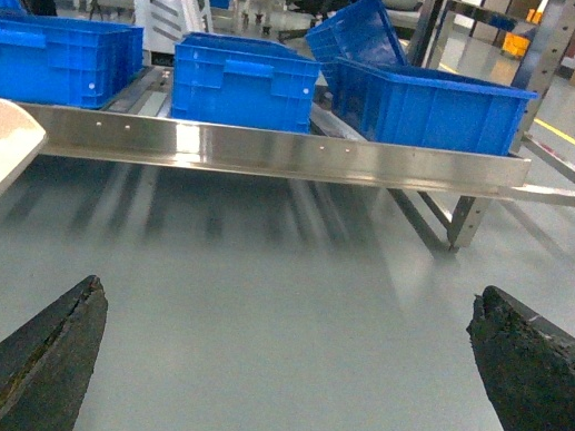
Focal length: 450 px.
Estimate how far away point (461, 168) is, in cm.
100.6
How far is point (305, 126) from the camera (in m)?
1.041
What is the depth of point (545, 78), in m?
1.040
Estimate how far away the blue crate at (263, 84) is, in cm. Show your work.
Physical size ≈ 30.4 cm
Endpoints: (175, 74), (313, 90)
Size in pixels = sqrt((313 - 175)^2 + (90 - 74)^2) = 139 px
Distance from the camera = focal length * physical size / size in pixels = 450 * 30.4 / 139 = 98.4 cm
